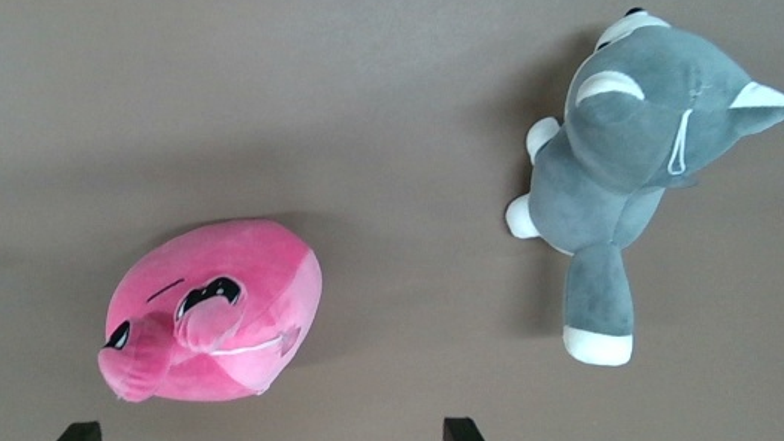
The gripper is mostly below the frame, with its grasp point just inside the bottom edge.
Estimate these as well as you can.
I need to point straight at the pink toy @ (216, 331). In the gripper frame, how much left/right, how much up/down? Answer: left: 4.7 cm, down: 3.4 cm
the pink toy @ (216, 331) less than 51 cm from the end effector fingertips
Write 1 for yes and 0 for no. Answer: 1
